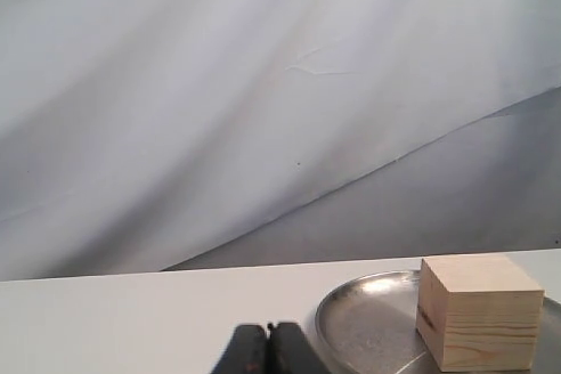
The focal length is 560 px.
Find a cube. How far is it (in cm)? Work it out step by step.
Location: (480, 312)
Edges: (417, 313), (542, 313)
Apparent size = 542 − 417 = 125 px
Real size ≈ 8.8 cm
Distance from the camera = focal length × real size / apparent size = 560 × 8.8 / 125 = 39.4 cm
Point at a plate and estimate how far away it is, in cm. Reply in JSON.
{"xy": [355, 322], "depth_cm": 46.3}
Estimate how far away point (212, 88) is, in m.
0.65
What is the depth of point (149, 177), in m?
0.68
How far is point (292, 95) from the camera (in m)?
0.67
